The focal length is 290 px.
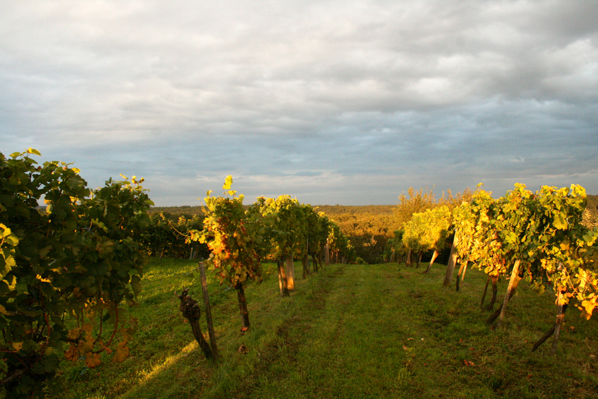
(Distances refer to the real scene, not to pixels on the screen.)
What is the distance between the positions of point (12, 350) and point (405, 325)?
9080mm

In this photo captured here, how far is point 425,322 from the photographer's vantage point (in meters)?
9.22

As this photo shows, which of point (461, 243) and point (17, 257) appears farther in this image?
point (461, 243)

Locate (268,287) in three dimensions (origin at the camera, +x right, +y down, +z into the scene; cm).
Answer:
(-159, 457, 1491)

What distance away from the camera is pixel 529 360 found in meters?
6.07

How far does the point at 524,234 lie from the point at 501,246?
902mm

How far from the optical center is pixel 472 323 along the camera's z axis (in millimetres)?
8633

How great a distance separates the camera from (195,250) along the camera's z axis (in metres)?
24.4

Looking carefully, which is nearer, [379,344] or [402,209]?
[379,344]

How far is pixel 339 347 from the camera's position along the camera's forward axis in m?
7.32

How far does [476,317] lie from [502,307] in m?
1.69

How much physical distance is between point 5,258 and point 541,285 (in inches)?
371

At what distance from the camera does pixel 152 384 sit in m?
5.62

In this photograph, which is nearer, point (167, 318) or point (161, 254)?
point (167, 318)

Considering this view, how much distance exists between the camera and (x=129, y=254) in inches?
146

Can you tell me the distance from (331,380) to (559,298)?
5.05 metres

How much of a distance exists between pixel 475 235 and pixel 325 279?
32.7 feet

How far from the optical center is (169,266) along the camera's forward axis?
18.7 meters

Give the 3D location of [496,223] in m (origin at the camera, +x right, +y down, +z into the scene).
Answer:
(5.80, 0.70, 8.43)

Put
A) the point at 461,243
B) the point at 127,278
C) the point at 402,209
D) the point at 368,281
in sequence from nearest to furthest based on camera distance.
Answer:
the point at 127,278 → the point at 461,243 → the point at 368,281 → the point at 402,209

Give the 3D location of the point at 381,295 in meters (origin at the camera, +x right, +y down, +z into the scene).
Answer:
(3.85, 4.44, 13.30)

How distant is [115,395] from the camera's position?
17.5ft

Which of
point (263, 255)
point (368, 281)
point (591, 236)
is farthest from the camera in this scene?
point (368, 281)
